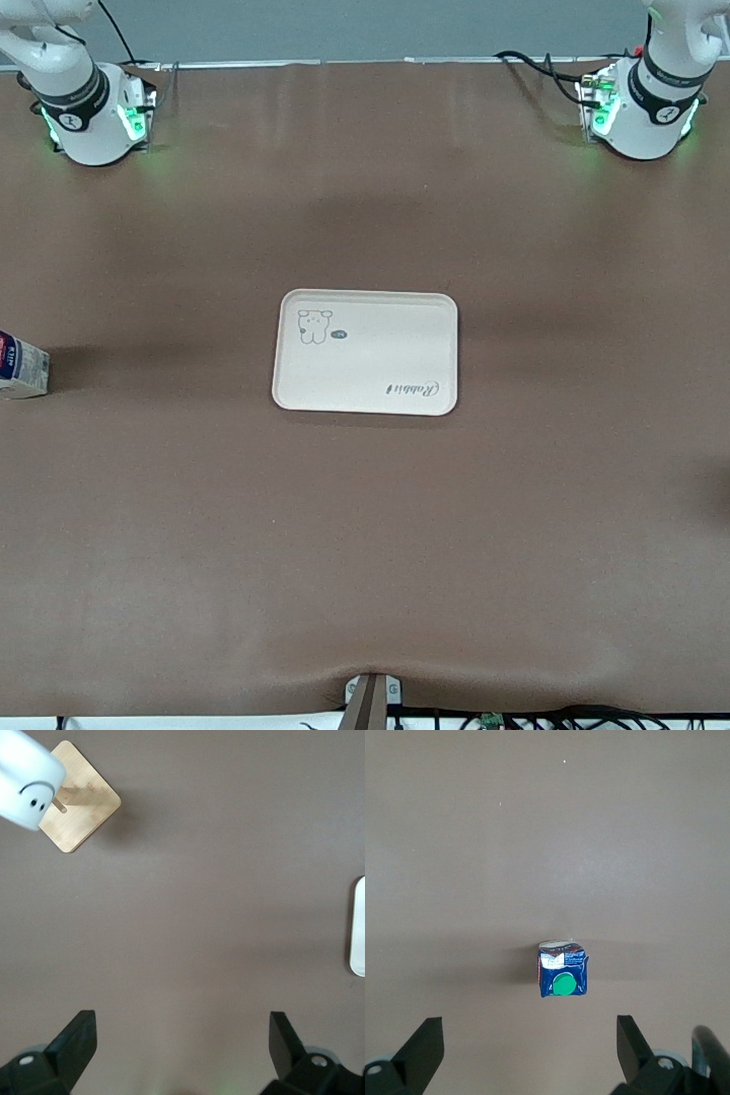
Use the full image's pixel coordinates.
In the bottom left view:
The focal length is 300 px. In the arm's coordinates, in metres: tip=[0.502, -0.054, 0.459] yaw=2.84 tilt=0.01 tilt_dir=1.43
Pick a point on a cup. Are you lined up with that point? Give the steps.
Cup: pixel (9, 777)
Spot straight below the gripper: (196, 923)
Error right in the image: about -0.195 m
Error up in the image: about 0.198 m
Image right, in the arm's axes = (cos(yaw), sin(yaw)) = (cos(2.84), sin(2.84)) = (-0.955, 0.297)
Image up, in the arm's axes = (-sin(yaw), cos(yaw)) = (-0.297, -0.955)
Move = error right * image right + error up * image up = -0.195 * (-0.955, 0.297) + 0.198 * (-0.297, -0.955) = (0.127, -0.247) m
Goal = tip + move = (0.502, -0.054) + (0.127, -0.247) = (0.629, -0.301) m
Length of the move = sqrt(0.127^2 + (-0.247)^2) = 0.278 m
Lined up (within 0.02 m)? 0.278 >= 0.02, so no
